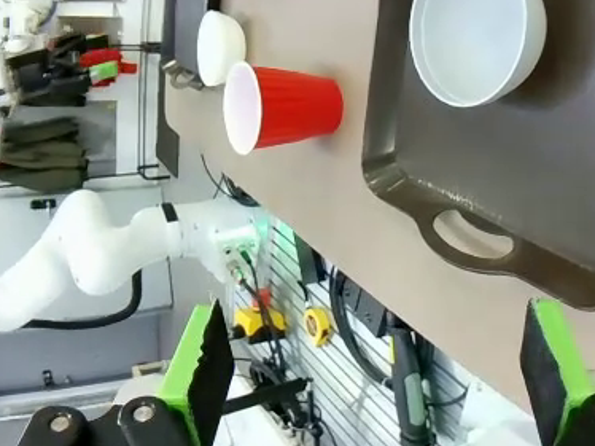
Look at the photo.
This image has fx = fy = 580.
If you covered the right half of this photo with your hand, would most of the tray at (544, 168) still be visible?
No
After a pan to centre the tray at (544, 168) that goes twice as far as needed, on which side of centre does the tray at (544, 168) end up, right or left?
Left
